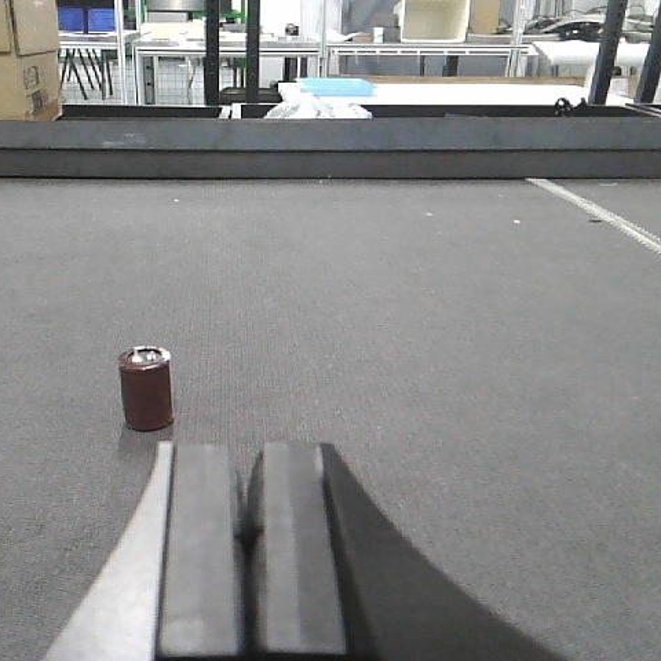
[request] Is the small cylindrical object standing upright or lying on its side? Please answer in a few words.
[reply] Standing upright
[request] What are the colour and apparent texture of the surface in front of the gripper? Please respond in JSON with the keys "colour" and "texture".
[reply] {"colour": "dark grey", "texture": "fine, fabric-like"}
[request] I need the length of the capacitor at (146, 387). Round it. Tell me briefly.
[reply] Judging from the image, the capacitor at (146, 387) is about 0.05 meters long.
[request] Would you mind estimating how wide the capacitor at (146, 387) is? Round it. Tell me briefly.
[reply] The width of the capacitor at (146, 387) is 0.03 meters.
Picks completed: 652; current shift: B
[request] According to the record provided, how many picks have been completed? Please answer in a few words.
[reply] 652 picks
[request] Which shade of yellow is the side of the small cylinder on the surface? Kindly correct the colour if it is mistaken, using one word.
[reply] Maroon
